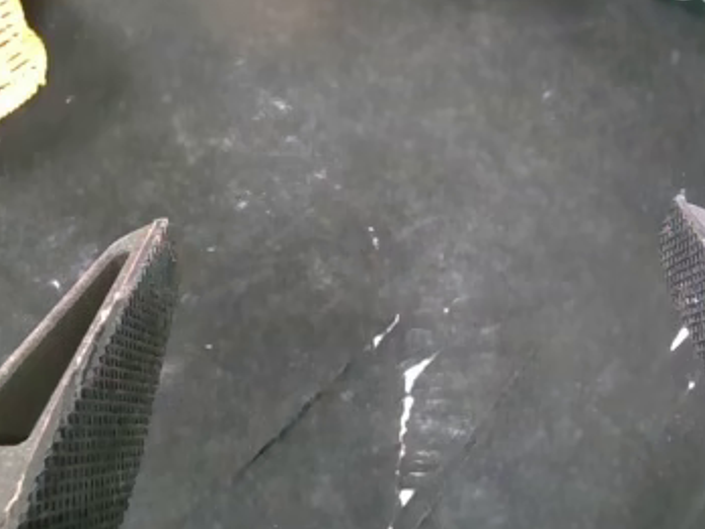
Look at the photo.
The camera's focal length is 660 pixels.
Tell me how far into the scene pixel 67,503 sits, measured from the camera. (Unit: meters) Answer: roughly 0.075 m
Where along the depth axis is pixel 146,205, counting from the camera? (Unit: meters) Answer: roughly 0.261 m
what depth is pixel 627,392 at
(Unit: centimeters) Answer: roughly 27.3 cm
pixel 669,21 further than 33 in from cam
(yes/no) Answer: no
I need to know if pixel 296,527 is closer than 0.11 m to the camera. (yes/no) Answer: no
